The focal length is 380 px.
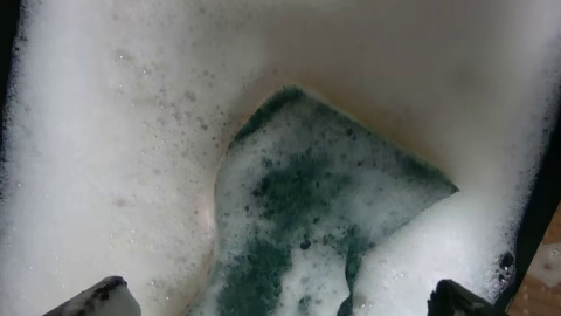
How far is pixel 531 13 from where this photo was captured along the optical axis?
0.14 meters

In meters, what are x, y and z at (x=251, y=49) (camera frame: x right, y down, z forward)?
(-0.011, -0.041, 0.146)

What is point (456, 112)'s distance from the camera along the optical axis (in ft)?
0.50

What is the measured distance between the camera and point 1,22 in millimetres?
149

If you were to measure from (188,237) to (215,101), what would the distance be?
59 millimetres

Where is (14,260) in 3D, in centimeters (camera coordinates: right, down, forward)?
(-12.2, 4.7, 17.2)

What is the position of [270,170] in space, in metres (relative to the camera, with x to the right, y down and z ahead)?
(-0.004, 0.005, 0.143)

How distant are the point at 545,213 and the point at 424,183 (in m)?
0.06

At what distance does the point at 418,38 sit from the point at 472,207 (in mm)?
75

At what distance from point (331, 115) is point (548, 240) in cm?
11.7

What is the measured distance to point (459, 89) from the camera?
0.15 m

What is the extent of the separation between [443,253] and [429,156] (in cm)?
4.5

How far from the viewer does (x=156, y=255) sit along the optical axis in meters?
0.17

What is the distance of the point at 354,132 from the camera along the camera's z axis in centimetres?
14.1

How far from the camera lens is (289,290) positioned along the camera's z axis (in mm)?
151

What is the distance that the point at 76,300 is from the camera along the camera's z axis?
0.251 ft

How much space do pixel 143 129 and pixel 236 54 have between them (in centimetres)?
4.9

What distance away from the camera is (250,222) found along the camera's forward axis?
5.74 inches
